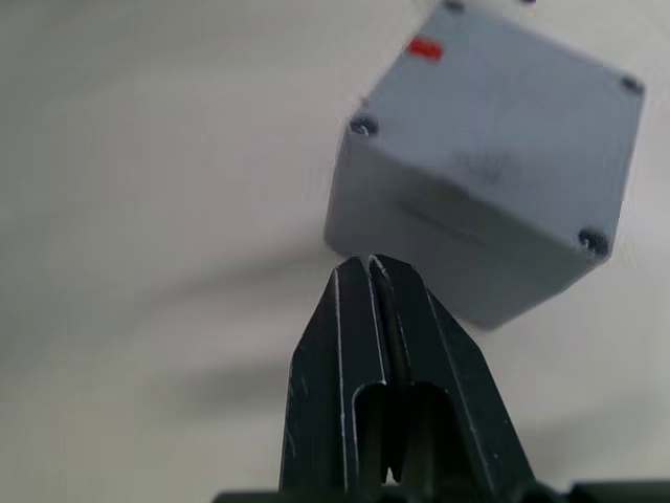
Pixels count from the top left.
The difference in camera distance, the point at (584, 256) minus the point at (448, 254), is -2.2 cm.
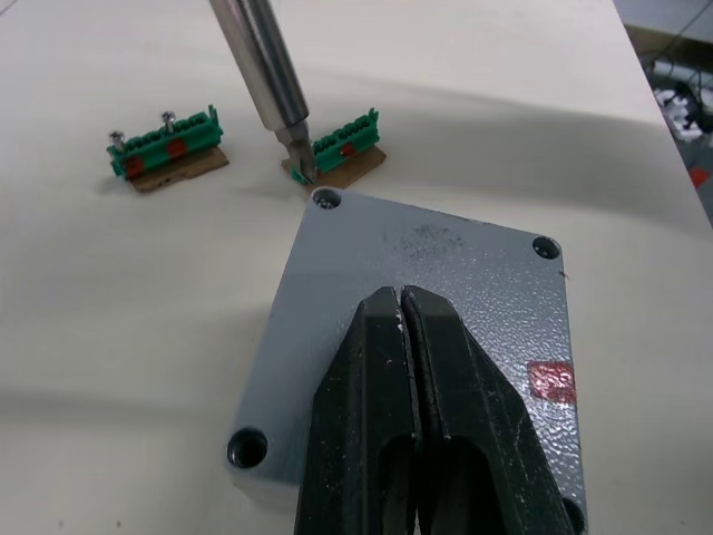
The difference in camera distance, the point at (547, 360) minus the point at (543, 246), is -2.3 cm.
